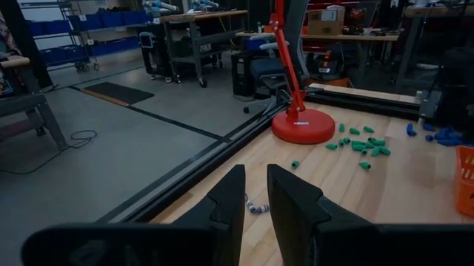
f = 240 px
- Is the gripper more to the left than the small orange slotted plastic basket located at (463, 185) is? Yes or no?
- Yes.
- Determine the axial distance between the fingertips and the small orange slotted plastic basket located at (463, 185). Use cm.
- Approx. 18.8 centimeters.
